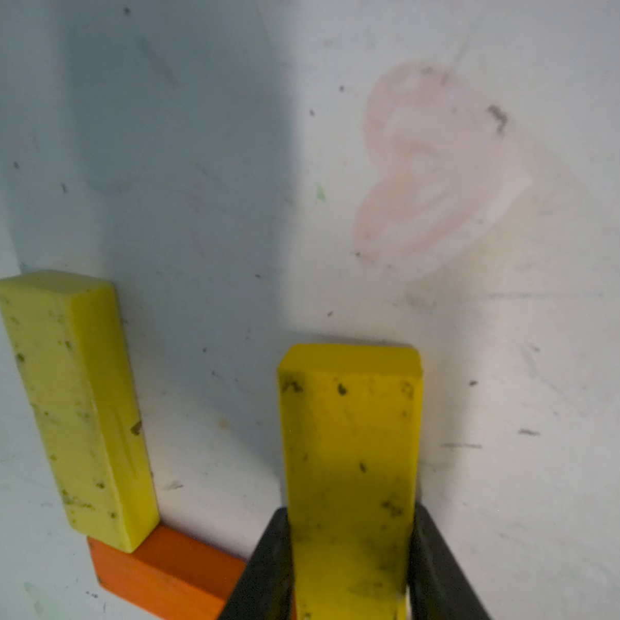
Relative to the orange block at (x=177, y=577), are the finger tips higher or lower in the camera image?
higher
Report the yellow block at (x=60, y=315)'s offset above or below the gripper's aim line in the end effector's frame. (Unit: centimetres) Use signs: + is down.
-4.9
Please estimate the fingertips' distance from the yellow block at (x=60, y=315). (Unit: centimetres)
9.1
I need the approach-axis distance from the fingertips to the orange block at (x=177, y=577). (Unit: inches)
0.2
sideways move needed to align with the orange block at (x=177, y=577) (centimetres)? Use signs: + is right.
-5.6
